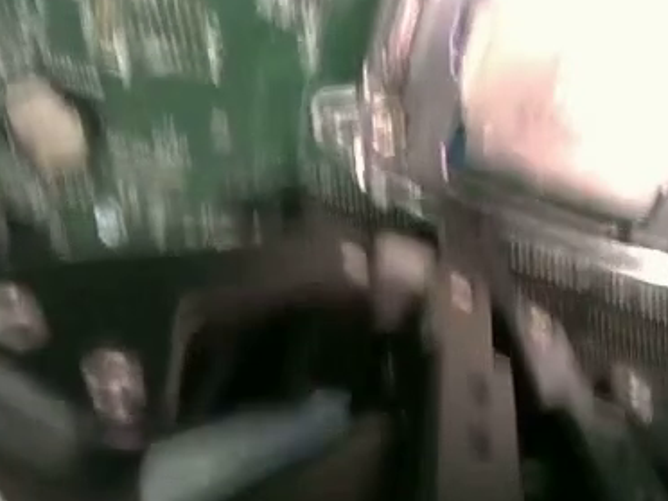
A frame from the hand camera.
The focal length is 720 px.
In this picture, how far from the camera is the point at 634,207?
13.5cm.
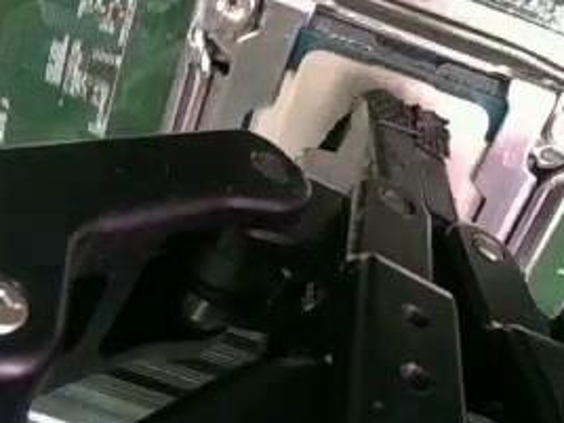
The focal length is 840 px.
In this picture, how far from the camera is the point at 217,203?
10.0cm.
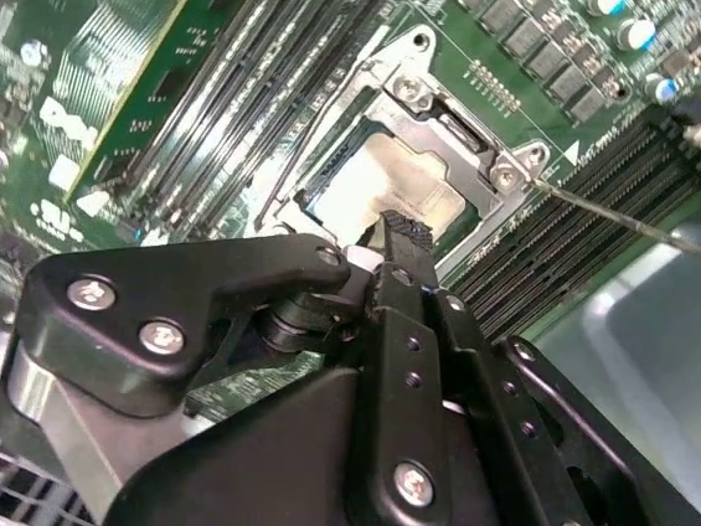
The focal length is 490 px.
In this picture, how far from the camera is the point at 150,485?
5.4cm.
